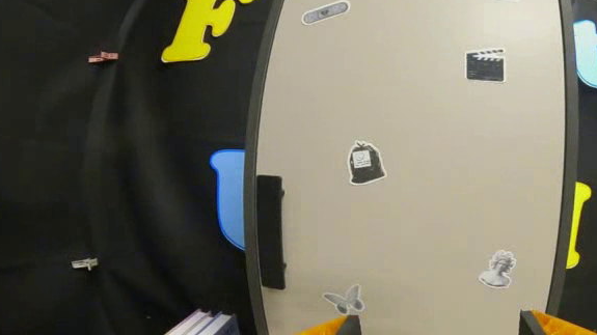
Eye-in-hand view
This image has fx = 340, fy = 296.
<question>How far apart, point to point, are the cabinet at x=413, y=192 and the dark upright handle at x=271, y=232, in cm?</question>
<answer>~18.4 cm</answer>
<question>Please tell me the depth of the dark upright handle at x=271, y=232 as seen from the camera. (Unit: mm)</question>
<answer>~419 mm</answer>
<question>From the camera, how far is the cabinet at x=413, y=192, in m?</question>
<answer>~0.350 m</answer>
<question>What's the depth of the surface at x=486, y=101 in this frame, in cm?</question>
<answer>~31.8 cm</answer>
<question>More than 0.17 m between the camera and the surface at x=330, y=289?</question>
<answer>yes</answer>
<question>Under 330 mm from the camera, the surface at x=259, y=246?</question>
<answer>no</answer>
